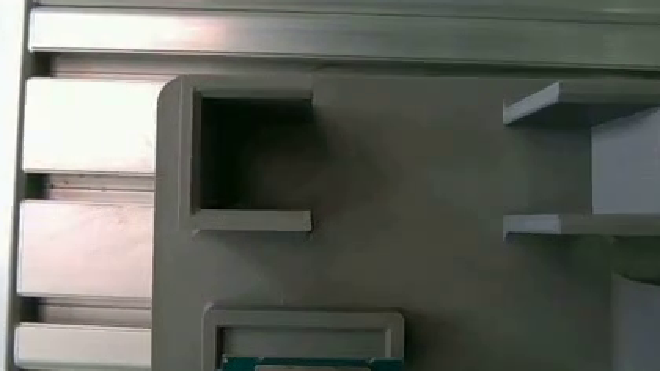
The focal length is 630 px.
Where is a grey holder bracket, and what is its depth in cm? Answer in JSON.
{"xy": [641, 153], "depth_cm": 16.5}
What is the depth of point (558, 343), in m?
0.190
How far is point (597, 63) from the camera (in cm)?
20.0
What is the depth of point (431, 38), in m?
0.201
